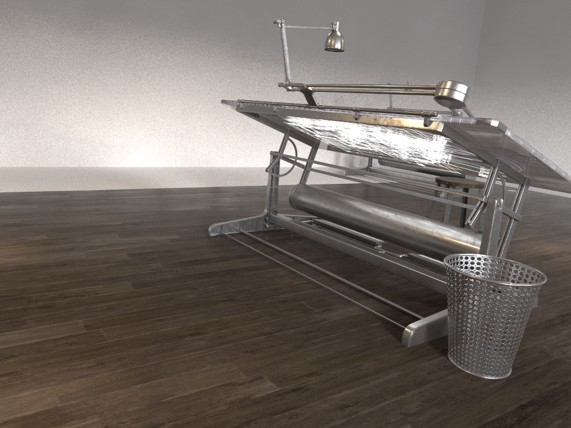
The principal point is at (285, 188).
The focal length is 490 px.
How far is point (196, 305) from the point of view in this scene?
2.17 m

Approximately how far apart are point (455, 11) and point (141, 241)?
27.5 feet

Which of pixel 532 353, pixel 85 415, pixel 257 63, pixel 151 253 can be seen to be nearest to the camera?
pixel 85 415

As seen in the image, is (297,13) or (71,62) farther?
(297,13)

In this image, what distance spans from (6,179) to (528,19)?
8944 millimetres

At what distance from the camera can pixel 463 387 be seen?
1683 mm

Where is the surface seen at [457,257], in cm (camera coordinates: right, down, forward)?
(85, 34, 244)

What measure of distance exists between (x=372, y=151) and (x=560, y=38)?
7.38 metres

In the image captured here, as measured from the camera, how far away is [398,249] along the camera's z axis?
11.1ft

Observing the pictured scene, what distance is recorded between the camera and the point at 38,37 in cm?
545

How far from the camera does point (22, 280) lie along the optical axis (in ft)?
7.49

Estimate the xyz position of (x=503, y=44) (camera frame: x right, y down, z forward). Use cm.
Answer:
(421, -278, 953)

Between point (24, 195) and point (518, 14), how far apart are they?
900cm

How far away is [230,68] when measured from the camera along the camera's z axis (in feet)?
22.5

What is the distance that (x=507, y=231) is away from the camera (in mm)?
2366

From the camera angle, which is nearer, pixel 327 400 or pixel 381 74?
pixel 327 400

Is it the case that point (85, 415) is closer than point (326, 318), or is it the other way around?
point (85, 415)

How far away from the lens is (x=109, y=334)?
185 centimetres

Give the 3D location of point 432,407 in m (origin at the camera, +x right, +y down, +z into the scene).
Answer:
(0.46, 0.69, 1.55)

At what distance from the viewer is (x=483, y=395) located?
5.39 ft

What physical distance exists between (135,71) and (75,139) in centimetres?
111

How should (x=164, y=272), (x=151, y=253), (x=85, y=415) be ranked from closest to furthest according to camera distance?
(x=85, y=415)
(x=164, y=272)
(x=151, y=253)

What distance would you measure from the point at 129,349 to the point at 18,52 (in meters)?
4.77
